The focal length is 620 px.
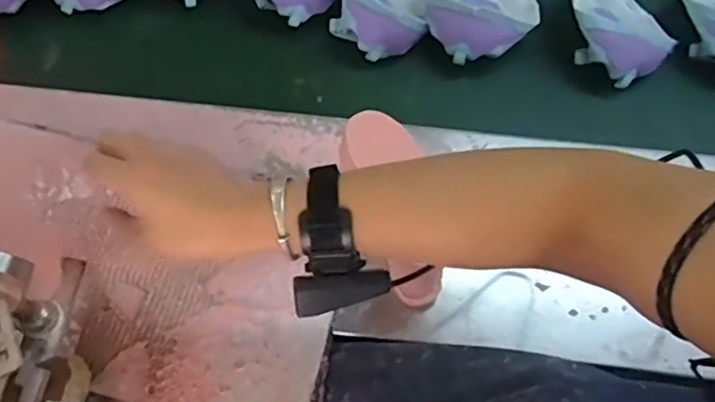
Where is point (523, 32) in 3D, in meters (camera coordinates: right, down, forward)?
(0.188, -0.192, 0.723)

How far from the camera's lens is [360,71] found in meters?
0.77

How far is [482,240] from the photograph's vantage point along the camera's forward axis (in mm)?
419

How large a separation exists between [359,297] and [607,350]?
1.008 ft

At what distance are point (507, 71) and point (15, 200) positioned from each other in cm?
57.7

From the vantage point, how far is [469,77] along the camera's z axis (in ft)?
2.47

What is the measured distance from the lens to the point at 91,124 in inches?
27.10

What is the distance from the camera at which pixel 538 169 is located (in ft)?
1.35

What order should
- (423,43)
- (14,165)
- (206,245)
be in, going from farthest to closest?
(423,43)
(14,165)
(206,245)

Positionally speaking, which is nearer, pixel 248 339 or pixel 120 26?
pixel 248 339

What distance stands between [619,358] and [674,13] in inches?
17.44

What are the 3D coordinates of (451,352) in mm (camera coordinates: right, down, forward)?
(89, 145, 603)

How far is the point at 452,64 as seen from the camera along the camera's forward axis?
754mm

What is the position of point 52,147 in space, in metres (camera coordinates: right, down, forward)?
(-0.339, -0.059, 0.677)

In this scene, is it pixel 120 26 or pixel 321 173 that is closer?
pixel 321 173

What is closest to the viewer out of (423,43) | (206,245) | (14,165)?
(206,245)

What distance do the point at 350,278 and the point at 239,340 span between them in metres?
0.20

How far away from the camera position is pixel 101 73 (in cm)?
76.7

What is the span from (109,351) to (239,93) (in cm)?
33.4

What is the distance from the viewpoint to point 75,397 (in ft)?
1.79

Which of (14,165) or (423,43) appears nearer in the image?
(14,165)

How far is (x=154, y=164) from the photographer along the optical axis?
1.421 ft

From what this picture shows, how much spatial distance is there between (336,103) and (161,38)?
0.792 ft
